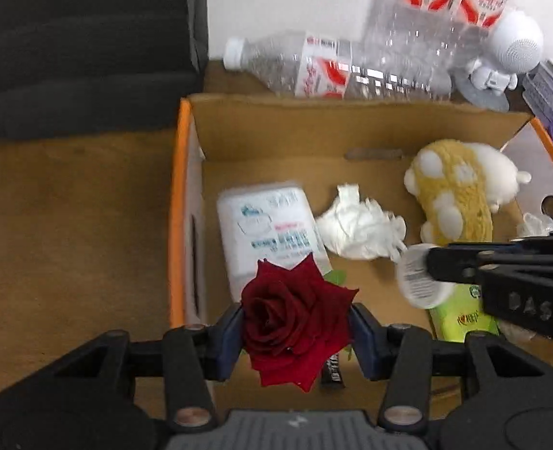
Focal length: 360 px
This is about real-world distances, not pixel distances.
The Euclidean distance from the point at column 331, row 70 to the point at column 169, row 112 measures 15.0 cm.
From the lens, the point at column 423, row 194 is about 27.0 cm away.
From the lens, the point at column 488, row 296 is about 11.8 cm away.
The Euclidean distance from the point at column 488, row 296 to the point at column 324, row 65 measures 25.3 cm.
